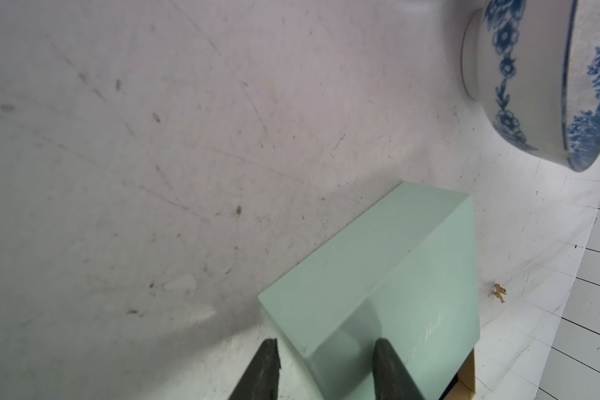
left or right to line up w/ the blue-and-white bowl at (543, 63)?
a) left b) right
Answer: b
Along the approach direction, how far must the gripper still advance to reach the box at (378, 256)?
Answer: 16 millimeters.
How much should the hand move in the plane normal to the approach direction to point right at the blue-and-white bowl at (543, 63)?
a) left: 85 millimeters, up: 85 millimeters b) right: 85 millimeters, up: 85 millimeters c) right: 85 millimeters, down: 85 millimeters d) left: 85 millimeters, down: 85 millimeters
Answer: b
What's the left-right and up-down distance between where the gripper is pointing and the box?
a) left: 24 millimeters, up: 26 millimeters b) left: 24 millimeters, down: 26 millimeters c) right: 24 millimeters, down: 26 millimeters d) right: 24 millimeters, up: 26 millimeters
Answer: d
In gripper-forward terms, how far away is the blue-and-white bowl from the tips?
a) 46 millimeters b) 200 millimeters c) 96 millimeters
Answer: a
